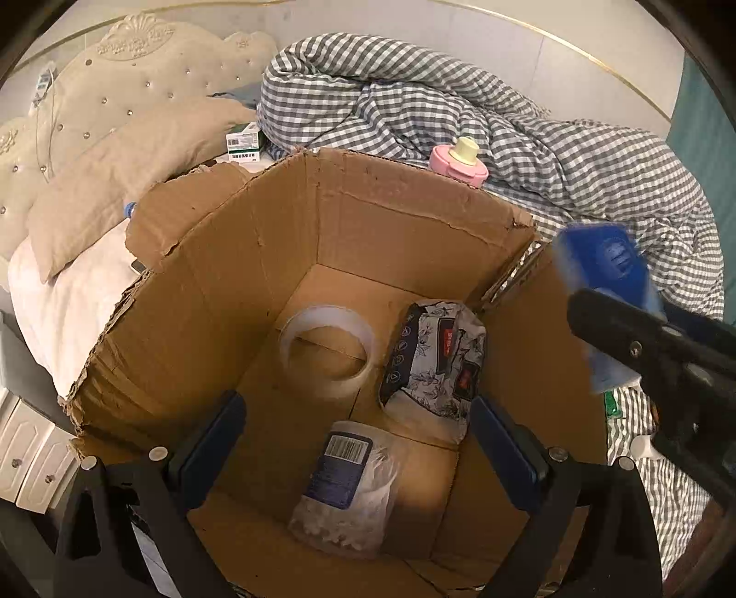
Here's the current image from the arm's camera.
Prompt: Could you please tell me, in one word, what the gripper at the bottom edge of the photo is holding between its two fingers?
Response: Nothing

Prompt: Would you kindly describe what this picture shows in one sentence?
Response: An open cardboard box holding a white ring-shaped roll, a patterned packet and a clear package with a dark blue label sits by a bed with a checked quilt, while a second gripper at the right holds a blue item.

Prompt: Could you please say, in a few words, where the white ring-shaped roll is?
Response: In the cardboard box

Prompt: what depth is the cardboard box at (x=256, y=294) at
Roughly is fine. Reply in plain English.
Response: Maybe 23 centimetres.

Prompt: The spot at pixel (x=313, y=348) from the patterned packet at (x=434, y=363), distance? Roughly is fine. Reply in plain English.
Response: Roughly 11 centimetres.

